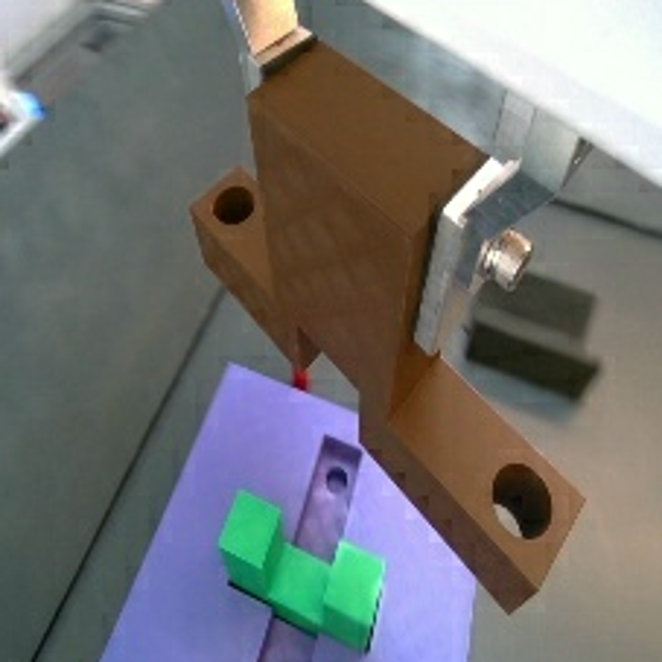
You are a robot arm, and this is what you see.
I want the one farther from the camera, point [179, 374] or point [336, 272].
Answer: point [179, 374]
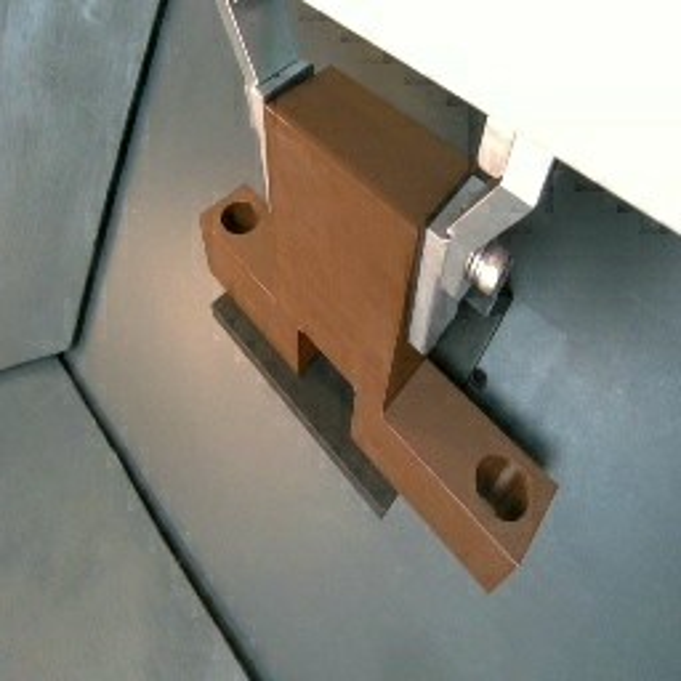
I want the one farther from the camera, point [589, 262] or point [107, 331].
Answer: point [107, 331]
